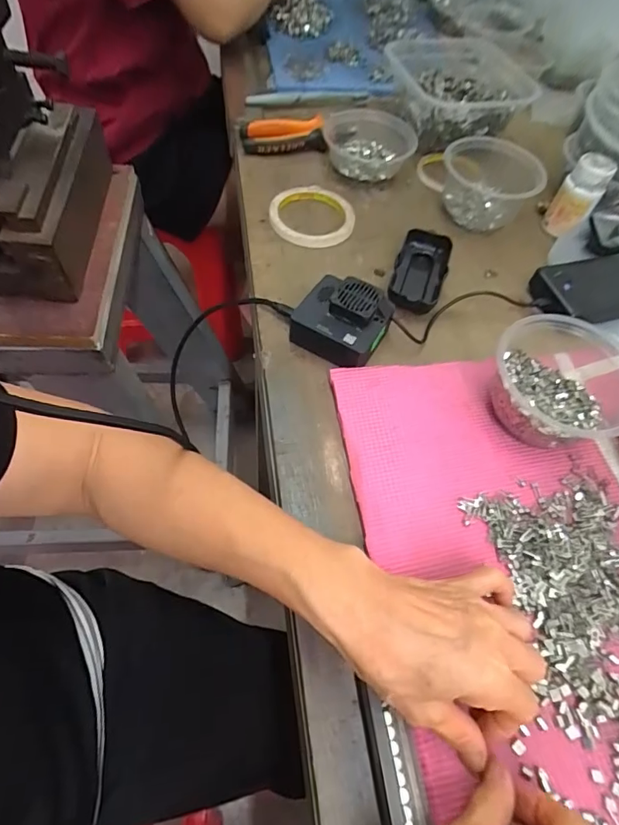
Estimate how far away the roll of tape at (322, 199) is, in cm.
53.7
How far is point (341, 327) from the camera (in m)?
0.414
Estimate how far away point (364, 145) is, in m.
0.564
